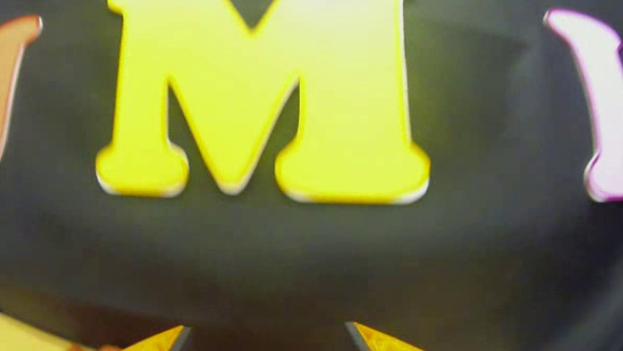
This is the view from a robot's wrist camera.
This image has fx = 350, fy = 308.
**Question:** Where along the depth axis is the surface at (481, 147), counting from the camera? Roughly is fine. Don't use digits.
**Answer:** Thirty-one centimetres

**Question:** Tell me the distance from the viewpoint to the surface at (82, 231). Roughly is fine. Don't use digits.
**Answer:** Thirty-three centimetres

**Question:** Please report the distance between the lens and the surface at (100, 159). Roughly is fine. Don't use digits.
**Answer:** Thirty-two centimetres

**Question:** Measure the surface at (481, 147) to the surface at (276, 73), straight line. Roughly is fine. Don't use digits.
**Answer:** Twenty-two centimetres

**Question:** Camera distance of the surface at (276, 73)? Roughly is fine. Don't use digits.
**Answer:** Thirty-one centimetres

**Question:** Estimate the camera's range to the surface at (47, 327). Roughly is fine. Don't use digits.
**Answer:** Forty centimetres

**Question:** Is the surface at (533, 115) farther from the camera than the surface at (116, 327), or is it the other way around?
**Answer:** The surface at (116, 327)

